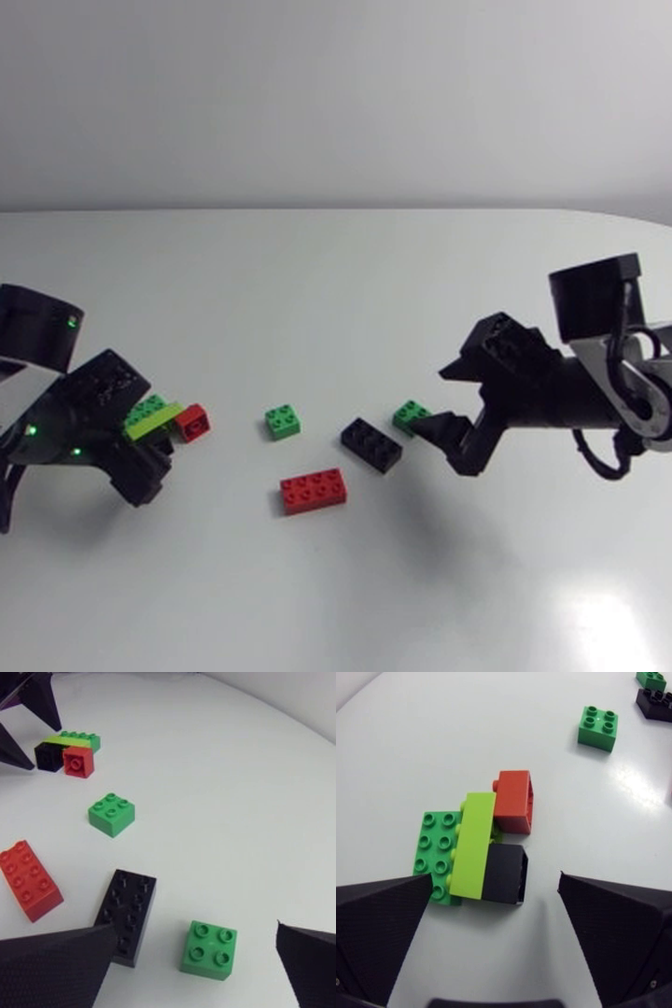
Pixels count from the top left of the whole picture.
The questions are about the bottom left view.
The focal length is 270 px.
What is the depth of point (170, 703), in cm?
49.7
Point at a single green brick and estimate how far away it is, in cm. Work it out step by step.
Location: (208, 947)
Endpoints: (185, 945), (234, 956)
Size in pixels = √((234 − 185)² + (956 − 945)²) = 50 px
True size ≈ 3.1 cm
Distance = focal length × true size / size in pixels = 270 × 3.1 / 50 = 16.7 cm
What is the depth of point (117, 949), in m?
0.154
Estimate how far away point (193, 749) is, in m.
0.365
